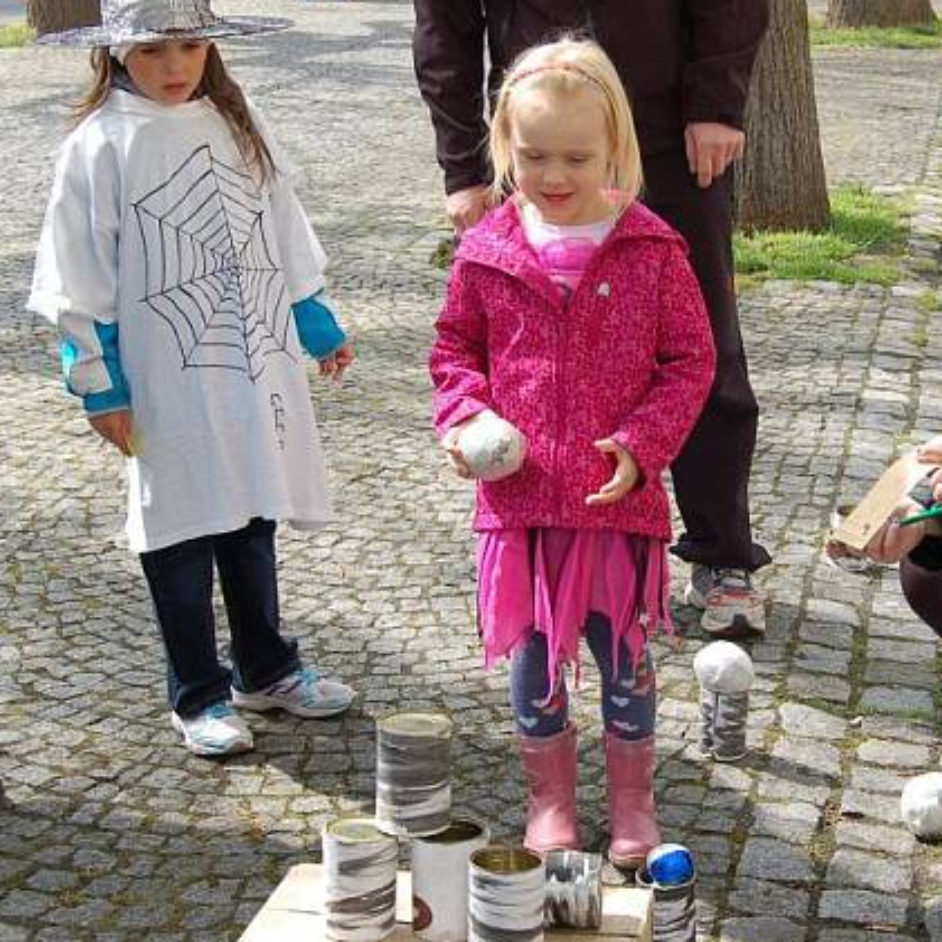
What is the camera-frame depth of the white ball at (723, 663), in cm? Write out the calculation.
Edges: (692, 667), (754, 667)
Actual size across the view: about 12.1 cm
Apparent size = 754 - 692 = 62 px
Focal length: about 2150 px
Depth = focal length * actual size / apparent size = 2150 * 12.1 / 62 = 419.6 cm
